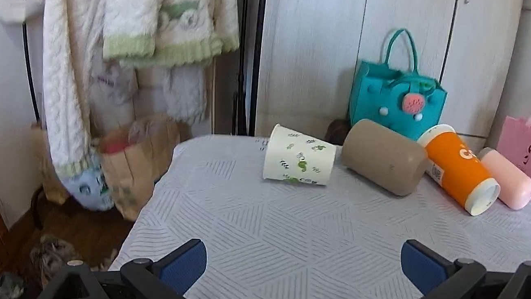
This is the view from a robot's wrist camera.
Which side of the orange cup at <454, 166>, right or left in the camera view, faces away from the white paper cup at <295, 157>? right
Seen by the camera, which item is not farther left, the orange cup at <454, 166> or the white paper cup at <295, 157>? the orange cup
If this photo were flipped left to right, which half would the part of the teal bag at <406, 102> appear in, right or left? left
